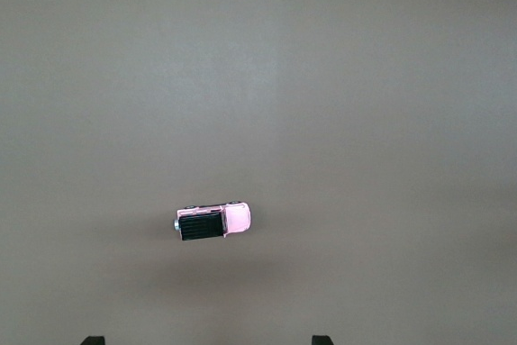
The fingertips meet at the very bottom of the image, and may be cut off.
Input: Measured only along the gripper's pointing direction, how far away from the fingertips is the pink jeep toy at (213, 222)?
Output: 16.7 inches
